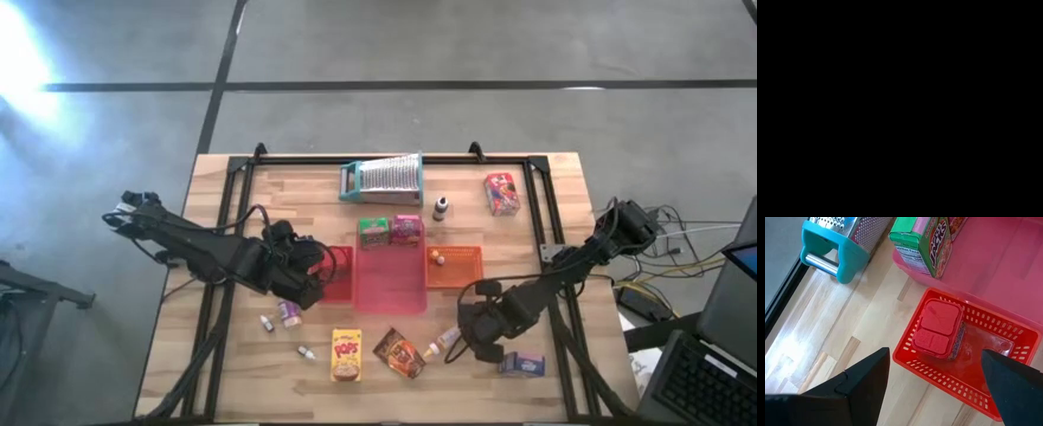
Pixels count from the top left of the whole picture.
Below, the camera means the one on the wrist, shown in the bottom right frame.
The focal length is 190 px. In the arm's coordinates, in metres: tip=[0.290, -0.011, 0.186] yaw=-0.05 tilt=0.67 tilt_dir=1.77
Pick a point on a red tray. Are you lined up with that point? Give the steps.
Red tray: pixel (975, 362)
Where the gripper would land, going straight down: (950, 370)
Offset right in the picture ~ 0.038 m
Offset up in the picture ~ 0.011 m
Picture right, in the arm's axes = (cos(yaw), sin(yaw)) = (cos(-0.05), sin(-0.05)) = (0.999, -0.050)
Picture up, in the arm's axes = (-sin(yaw), cos(yaw)) = (0.050, 0.999)
Move = offset right * picture right + offset up * picture up = 0.038 * (0.999, -0.050) + 0.011 * (0.050, 0.999) = (0.039, 0.009) m
Target = tip + move = (0.290, -0.011) + (0.039, 0.009) = (0.329, -0.002) m
Distance to move = sqrt(0.039**2 + 0.009**2) = 0.040 m
Lined up (within 0.02 m)? 0.040 >= 0.02, so no
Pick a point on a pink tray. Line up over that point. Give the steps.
Pink tray: pixel (1039, 275)
Where the gripper would land, going straight down: (950, 370)
Offset right in the picture ~ 0.140 m
Offset up in the picture ~ 0.136 m
Picture right, in the arm's axes = (cos(yaw), sin(yaw)) = (cos(-0.05), sin(-0.05)) = (0.999, -0.050)
Picture up, in the arm's axes = (-sin(yaw), cos(yaw)) = (0.050, 0.999)
Move = offset right * picture right + offset up * picture up = 0.140 * (0.999, -0.050) + 0.136 * (0.050, 0.999) = (0.147, 0.129) m
Target = tip + move = (0.290, -0.011) + (0.147, 0.129) = (0.437, 0.118) m
Distance to move = sqrt(0.147**2 + 0.129**2) = 0.196 m
Lined up already (within 0.02 m)? 0.196 >= 0.02, so no
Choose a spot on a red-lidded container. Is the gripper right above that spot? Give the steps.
Red-lidded container: pixel (936, 329)
Where the gripper would land, going straight down: (950, 370)
Offset right in the picture ~ -0.010 m
Offset up in the picture ~ 0.043 m
Picture right, in the arm's axes = (cos(yaw), sin(yaw)) = (cos(-0.05), sin(-0.05)) = (0.999, -0.050)
Picture up, in the arm's axes = (-sin(yaw), cos(yaw)) = (0.050, 0.999)
Move = offset right * picture right + offset up * picture up = -0.010 * (0.999, -0.050) + 0.043 * (0.050, 0.999) = (-0.008, 0.043) m
Target = tip + move = (0.290, -0.011) + (-0.008, 0.043) = (0.282, 0.032) m
Distance to move = sqrt((-0.008)**2 + 0.043**2) = 0.044 m
Lined up (within 0.02 m)? 0.044 >= 0.02, so no
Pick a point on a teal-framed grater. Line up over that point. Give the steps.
Teal-framed grater: pixel (842, 241)
Where the gripper would land, going straight down: (950, 370)
Offset right in the picture ~ -0.153 m
Offset up in the picture ~ 0.197 m
Picture right, in the arm's axes = (cos(yaw), sin(yaw)) = (cos(-0.05), sin(-0.05)) = (0.999, -0.050)
Picture up, in the arm's axes = (-sin(yaw), cos(yaw)) = (0.050, 0.999)
Move = offset right * picture right + offset up * picture up = -0.153 * (0.999, -0.050) + 0.197 * (0.050, 0.999) = (-0.143, 0.204) m
Target = tip + move = (0.290, -0.011) + (-0.143, 0.204) = (0.147, 0.193) m
Distance to move = sqrt((-0.143)**2 + 0.204**2) = 0.249 m
Lined up already (within 0.02 m)? 0.249 >= 0.02, so no
